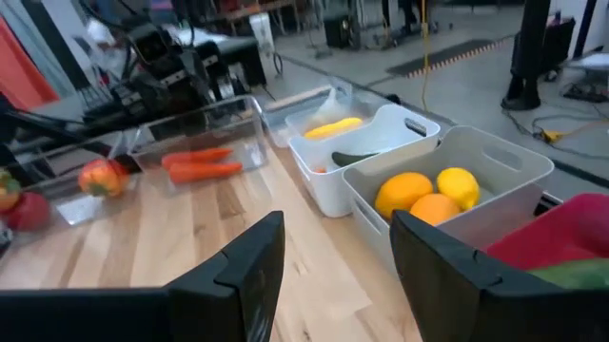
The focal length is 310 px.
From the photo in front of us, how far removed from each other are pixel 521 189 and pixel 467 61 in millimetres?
3889

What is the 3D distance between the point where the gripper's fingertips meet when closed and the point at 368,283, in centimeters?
25.0

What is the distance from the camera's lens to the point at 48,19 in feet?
12.211

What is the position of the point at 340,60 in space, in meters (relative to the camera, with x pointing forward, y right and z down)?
(4.667, 0.485, -1.702)

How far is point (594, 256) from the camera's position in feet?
0.988

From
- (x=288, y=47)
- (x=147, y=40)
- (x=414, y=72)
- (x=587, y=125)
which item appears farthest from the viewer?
(x=288, y=47)

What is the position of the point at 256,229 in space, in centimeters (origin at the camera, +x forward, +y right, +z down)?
(9.0, -1.5, 1.6)

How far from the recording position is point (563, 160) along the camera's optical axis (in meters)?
1.768

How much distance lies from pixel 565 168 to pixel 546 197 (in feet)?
5.808

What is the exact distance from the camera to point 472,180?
0.371m

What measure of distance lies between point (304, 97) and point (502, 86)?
2660 millimetres

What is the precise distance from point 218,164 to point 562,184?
1809mm

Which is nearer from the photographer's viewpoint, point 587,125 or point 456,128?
point 456,128

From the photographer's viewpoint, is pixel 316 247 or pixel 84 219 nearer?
pixel 316 247

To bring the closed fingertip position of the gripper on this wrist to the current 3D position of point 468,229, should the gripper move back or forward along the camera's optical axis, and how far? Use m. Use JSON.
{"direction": "forward", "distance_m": 0.188}

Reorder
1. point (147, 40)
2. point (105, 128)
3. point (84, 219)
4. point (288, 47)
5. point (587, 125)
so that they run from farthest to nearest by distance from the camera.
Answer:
1. point (288, 47)
2. point (587, 125)
3. point (105, 128)
4. point (84, 219)
5. point (147, 40)

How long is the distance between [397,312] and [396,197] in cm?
13.0

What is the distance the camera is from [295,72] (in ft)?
14.552

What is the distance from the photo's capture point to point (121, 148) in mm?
632

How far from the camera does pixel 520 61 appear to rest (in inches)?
89.65

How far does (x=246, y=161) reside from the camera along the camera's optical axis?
591 mm

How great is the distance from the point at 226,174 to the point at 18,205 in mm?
359

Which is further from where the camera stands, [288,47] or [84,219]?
[288,47]

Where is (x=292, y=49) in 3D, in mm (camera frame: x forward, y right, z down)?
(5206, -259, -2076)

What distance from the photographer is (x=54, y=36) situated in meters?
3.804

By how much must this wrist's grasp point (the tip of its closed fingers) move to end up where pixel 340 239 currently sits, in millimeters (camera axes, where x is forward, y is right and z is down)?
(285, 30, 66)

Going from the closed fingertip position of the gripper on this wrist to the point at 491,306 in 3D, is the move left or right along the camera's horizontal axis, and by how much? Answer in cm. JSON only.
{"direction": "right", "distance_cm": 2.3}
